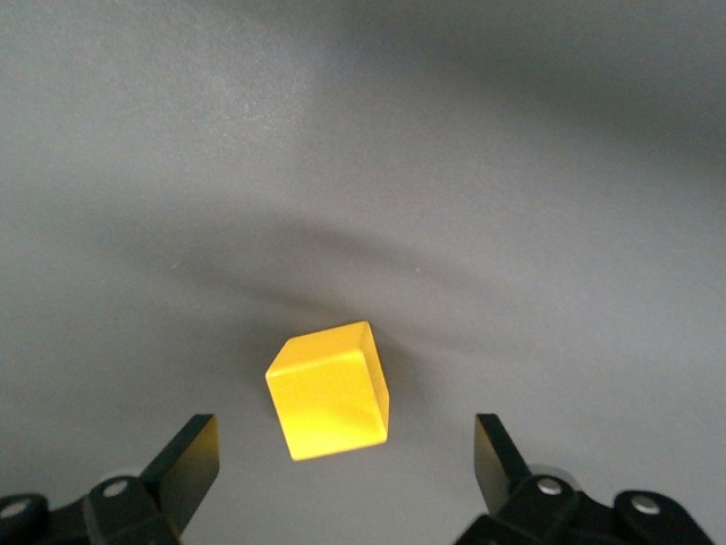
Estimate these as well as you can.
measured depth of pixel <626, 101>: 22.9 cm
closest to lens, the block at <329, 390> or pixel <174, 233>: the block at <329, 390>
which farther pixel <700, 18> vs pixel <153, 435>: pixel <153, 435>
pixel <151, 522> z-depth: 8.8 cm
real distance pixel <174, 233> to the block at <329, 390>: 13.0 cm
pixel <111, 249> ↔ pixel <700, 18> distance: 34.0 cm
pixel <111, 249> camera range: 25.6 cm
